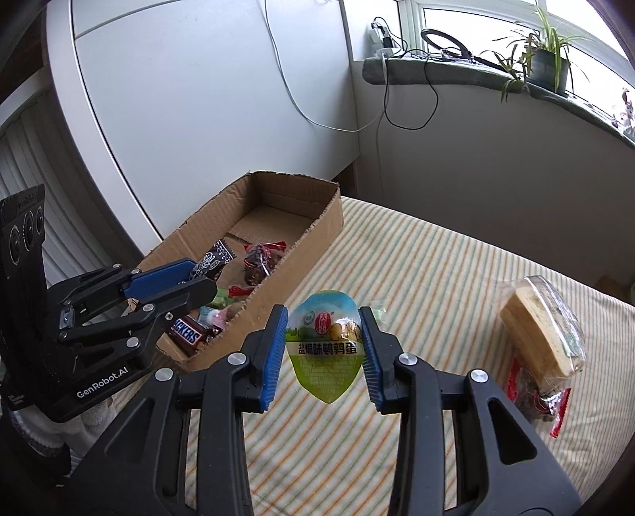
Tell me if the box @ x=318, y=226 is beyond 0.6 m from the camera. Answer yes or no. No
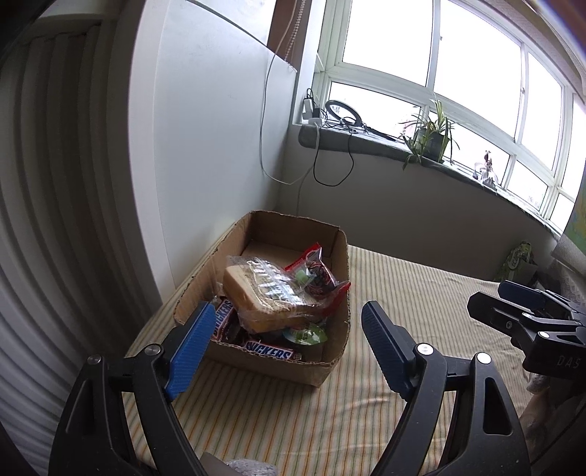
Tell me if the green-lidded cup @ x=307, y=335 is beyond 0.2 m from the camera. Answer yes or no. Yes
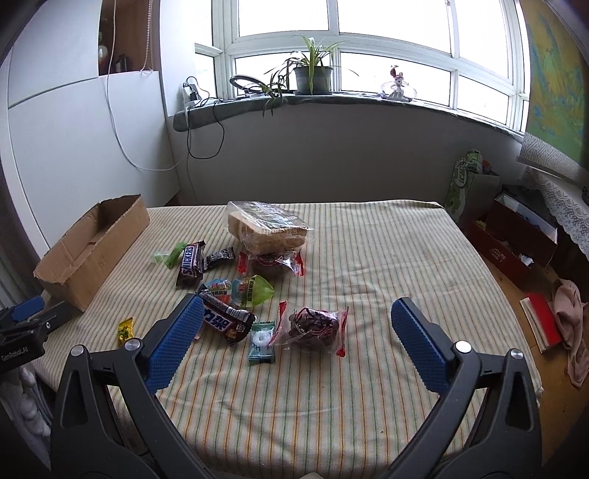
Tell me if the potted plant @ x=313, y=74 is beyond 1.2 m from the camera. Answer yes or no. No
